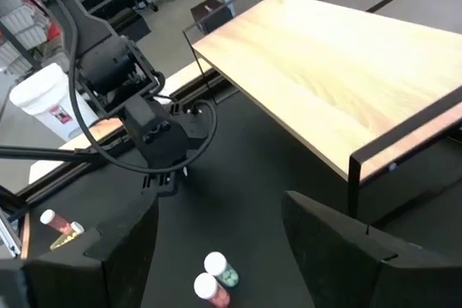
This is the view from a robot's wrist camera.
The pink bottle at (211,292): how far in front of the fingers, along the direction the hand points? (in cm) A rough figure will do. 14 cm.
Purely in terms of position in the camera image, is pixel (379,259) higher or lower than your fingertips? Lower.
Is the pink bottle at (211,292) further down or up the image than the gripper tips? Down.
